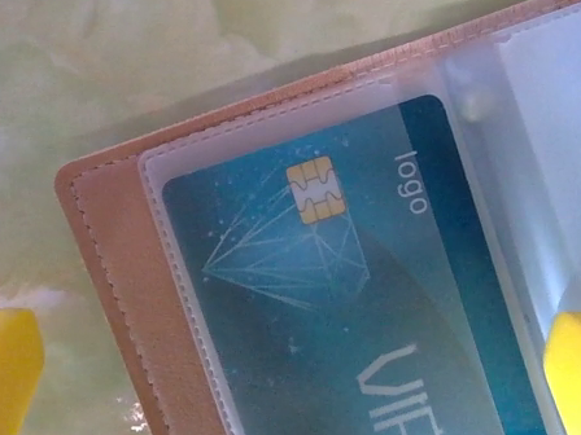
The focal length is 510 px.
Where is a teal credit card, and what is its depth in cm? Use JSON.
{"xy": [336, 259], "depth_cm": 9.6}
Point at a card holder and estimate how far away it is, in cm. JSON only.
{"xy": [475, 65], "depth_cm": 10.1}
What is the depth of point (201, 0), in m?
0.10
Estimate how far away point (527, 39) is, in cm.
10.2
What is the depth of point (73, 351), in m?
0.10
